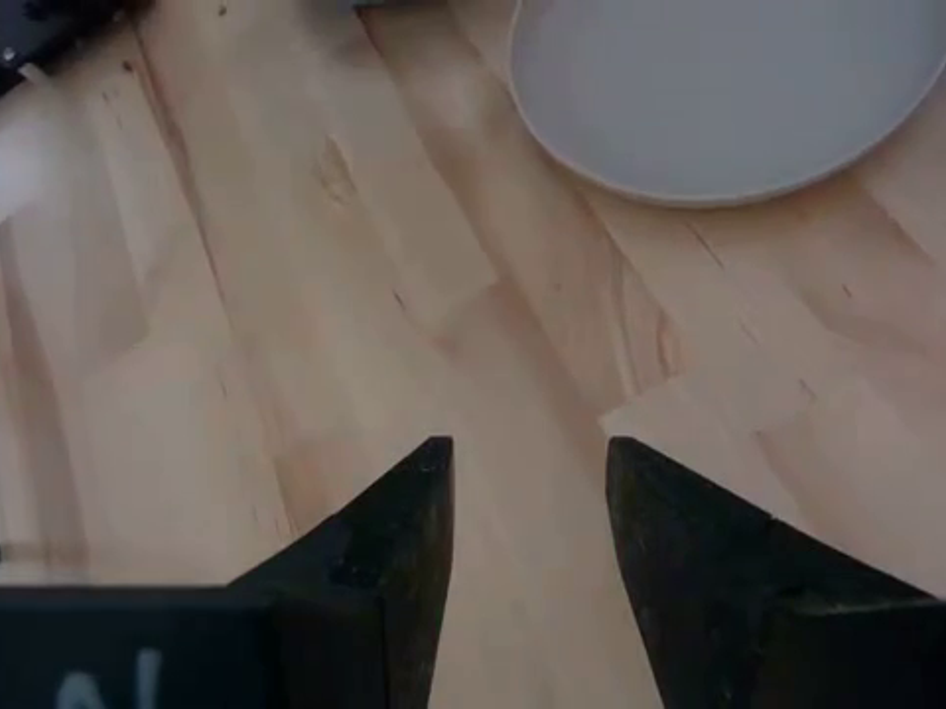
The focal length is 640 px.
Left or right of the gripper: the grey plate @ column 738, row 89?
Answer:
The answer is right.
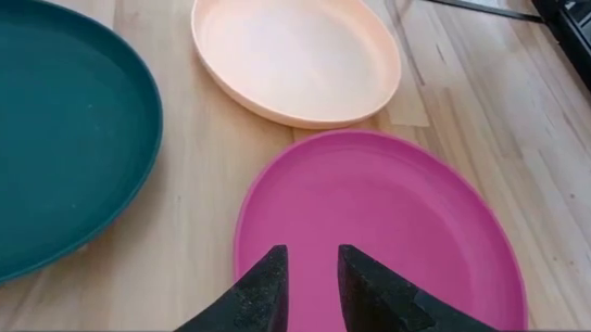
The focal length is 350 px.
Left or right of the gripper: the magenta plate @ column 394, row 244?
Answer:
The answer is right.
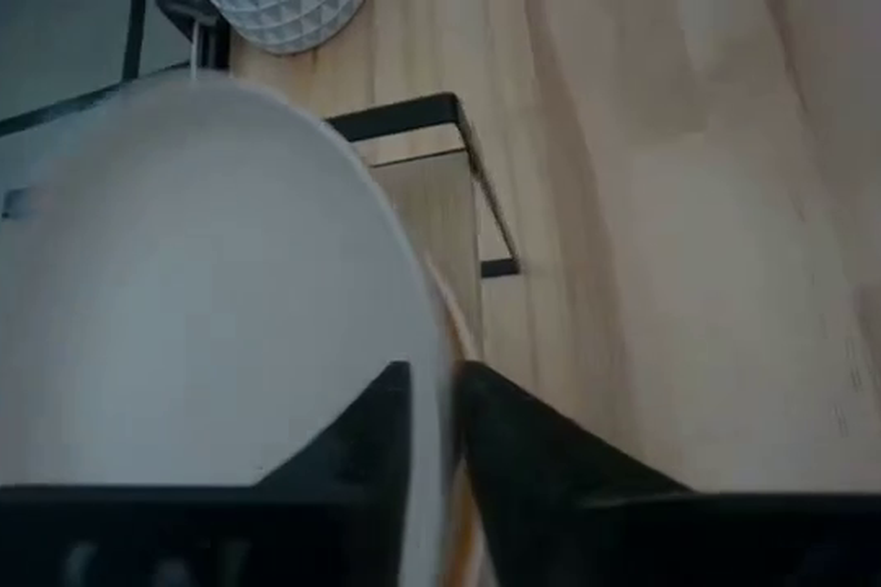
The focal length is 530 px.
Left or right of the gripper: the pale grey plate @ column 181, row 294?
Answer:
The answer is left.
